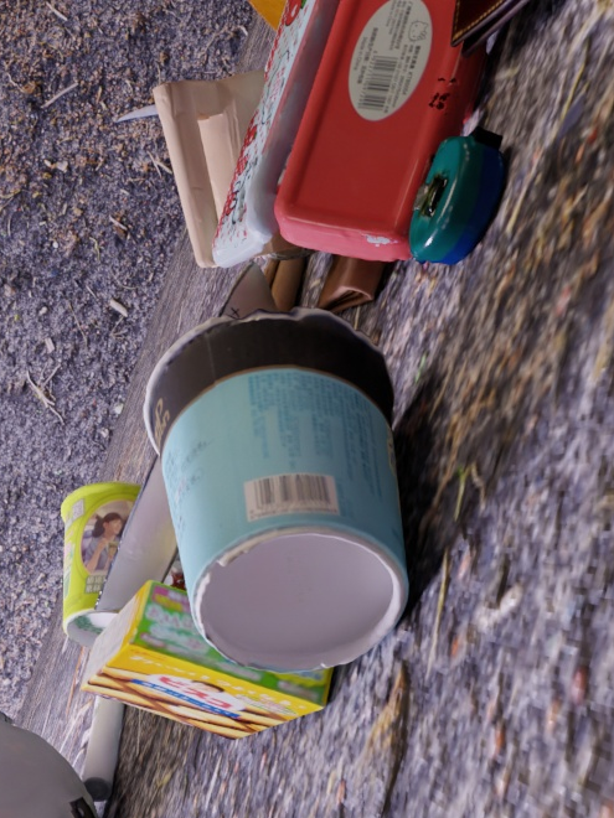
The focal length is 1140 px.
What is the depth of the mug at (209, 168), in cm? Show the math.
Endpoints: (189, 80), (215, 267)
Actual size: about 11.3 cm
Apparent size = sqrt((215 - 189)^2 + (267 - 80)^2) = 189 px
Distance = focal length * actual size / apparent size = 1140 * 11.3 / 189 = 68.2 cm
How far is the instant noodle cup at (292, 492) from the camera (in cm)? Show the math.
Endpoints: (278, 312), (278, 672)
Actual size: about 14.3 cm
Apparent size = 672 - 312 = 360 px
Distance = focal length * actual size / apparent size = 1140 * 14.3 / 360 = 45.3 cm
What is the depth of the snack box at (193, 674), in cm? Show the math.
Endpoints: (100, 632), (323, 707)
Actual size: about 10.9 cm
Apparent size = sqrt((323 - 100)^2 + (707 - 632)^2) = 235 px
Distance = focal length * actual size / apparent size = 1140 * 10.9 / 235 = 52.9 cm
